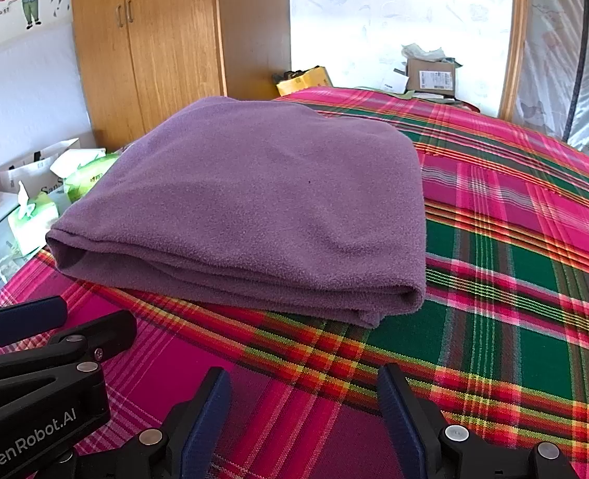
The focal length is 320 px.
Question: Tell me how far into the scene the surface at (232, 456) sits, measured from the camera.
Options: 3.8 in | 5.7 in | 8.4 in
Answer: 3.8 in

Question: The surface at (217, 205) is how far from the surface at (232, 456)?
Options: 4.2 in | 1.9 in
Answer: 4.2 in

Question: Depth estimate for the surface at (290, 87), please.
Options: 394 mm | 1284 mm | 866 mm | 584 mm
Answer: 1284 mm

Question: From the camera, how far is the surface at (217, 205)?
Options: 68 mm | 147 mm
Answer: 147 mm

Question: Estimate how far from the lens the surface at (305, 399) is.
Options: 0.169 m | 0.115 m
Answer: 0.115 m

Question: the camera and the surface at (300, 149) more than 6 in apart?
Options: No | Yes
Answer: Yes

